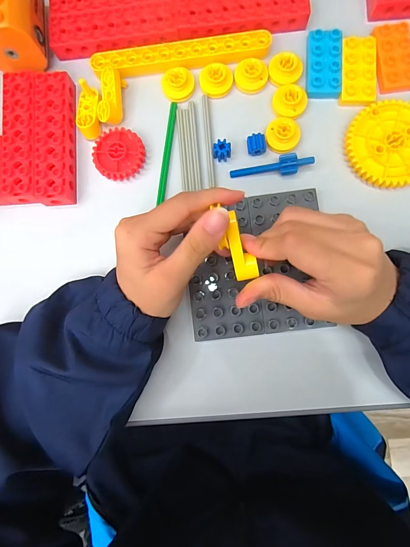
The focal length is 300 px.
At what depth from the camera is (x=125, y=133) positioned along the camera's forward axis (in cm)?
29.4

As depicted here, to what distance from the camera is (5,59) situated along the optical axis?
294 millimetres

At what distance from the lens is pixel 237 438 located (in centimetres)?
41.3

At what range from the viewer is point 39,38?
0.29 metres

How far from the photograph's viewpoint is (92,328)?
0.23 metres

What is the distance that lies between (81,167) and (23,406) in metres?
0.22

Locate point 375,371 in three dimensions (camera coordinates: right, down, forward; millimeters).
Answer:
(152, 87, 271)

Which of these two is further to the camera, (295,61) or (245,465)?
(245,465)

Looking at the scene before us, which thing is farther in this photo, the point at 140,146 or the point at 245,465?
the point at 245,465

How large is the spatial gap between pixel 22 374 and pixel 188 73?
30.6 centimetres

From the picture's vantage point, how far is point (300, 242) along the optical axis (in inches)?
7.32

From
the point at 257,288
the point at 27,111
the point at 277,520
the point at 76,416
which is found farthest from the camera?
the point at 27,111

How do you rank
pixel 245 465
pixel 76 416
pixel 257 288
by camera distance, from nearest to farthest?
pixel 257 288
pixel 76 416
pixel 245 465

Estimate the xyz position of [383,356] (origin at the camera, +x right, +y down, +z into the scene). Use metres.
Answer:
(0.142, 0.066, 0.241)

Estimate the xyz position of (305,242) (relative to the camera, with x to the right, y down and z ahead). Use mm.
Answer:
(61, -19, 186)

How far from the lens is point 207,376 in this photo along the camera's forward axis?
0.917ft

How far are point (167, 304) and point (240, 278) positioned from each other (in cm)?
5.6

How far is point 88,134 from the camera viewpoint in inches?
11.67

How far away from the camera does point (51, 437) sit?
0.769ft

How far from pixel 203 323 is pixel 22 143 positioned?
0.795 feet

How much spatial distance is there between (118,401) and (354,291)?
189 mm

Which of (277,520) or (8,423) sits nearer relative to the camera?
(8,423)

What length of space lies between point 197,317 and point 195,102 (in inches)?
8.36
